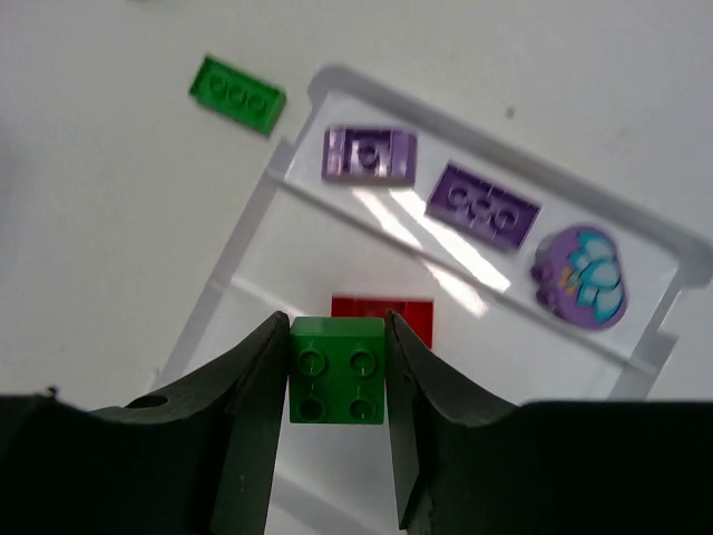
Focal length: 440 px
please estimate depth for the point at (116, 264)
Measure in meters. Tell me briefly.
0.325 m from the camera.
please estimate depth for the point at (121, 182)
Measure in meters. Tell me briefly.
0.325 m from the camera.
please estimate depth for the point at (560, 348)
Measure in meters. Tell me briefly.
0.283 m from the camera.
